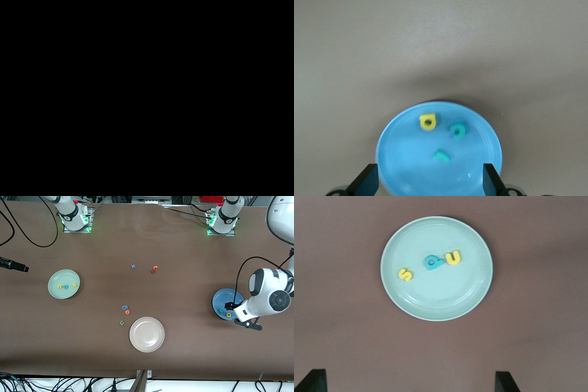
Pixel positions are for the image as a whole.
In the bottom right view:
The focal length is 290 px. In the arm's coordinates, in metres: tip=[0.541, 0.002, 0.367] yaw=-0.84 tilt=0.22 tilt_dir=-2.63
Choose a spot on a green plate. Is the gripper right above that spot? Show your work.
Green plate: pixel (439, 301)
Going straight down, the gripper lands at: (433, 240)
Offset right in the image ≈ 0.009 m
Offset up in the image ≈ -0.120 m
Image right, in the arm's axes = (cos(yaw), sin(yaw)) = (cos(-0.84), sin(-0.84)) = (0.667, -0.745)
Image up, in the arm's axes = (-sin(yaw), cos(yaw)) = (0.745, 0.667)
Move = offset right × image right + offset up × image up = 0.009 × (0.667, -0.745) + (-0.120) × (0.745, 0.667) = (-0.083, -0.087) m
New position = tip + move = (0.541, 0.002) + (-0.083, -0.087) = (0.458, -0.085) m
Distance to move = √((-0.083)² + (-0.087)²) = 0.120 m
Lined up (within 0.02 m)? 0.120 ≥ 0.02, so no
